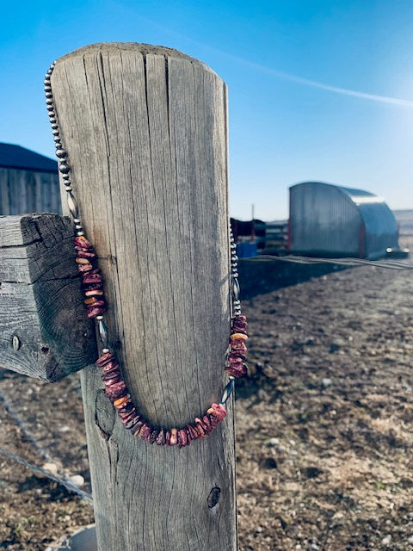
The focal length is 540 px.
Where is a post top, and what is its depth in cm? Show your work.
Pixel: (132, 47)
Edges: (58, 58), (213, 71)
Apparent size = sqrt((213 - 58)**2 + (71 - 58)**2) = 156 px
Actual size ~ 13.2 cm
Depth = focal length * actual size / apparent size = 540 * 13.2 / 156 = 45.7 cm
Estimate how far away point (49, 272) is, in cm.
45.1
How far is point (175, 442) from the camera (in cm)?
48.1
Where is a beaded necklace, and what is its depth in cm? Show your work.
Pixel: (98, 311)
Edges: (44, 81), (201, 437)
Apparent size = sqrt((201 - 44)**2 + (437 - 81)**2) = 389 px
Actual size ~ 34.7 cm
Depth = focal length * actual size / apparent size = 540 * 34.7 / 389 = 48.2 cm
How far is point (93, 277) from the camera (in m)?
0.47
